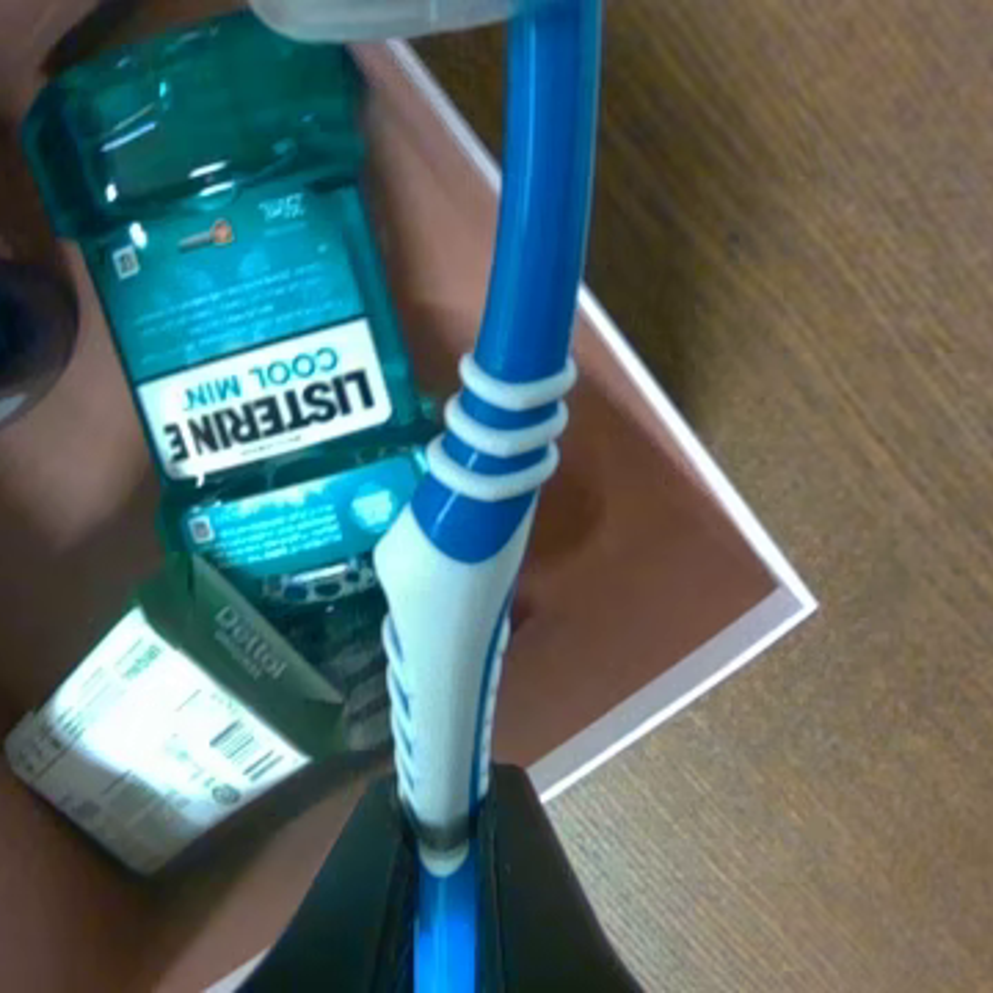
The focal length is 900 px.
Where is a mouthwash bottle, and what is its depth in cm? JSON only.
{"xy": [194, 136], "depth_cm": 19.8}
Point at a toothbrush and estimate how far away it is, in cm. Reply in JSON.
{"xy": [450, 547], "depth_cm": 7.9}
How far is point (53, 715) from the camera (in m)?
0.225
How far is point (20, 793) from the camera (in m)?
0.240
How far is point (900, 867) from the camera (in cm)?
26.9
